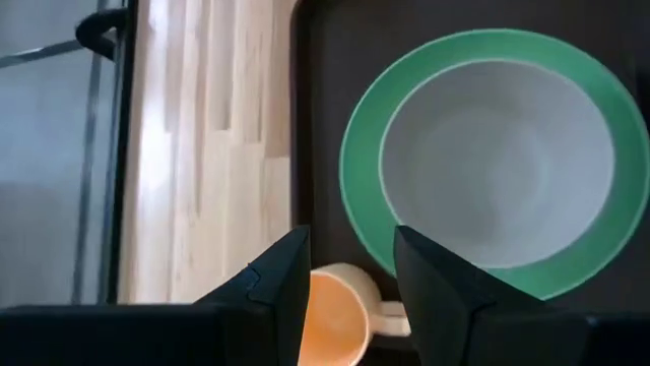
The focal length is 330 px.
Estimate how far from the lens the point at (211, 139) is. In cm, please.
44.5

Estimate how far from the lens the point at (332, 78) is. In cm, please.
39.3

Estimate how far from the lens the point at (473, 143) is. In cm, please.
32.2

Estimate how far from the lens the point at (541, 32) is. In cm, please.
32.5

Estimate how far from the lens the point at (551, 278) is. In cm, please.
27.6

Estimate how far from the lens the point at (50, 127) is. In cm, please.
196.3

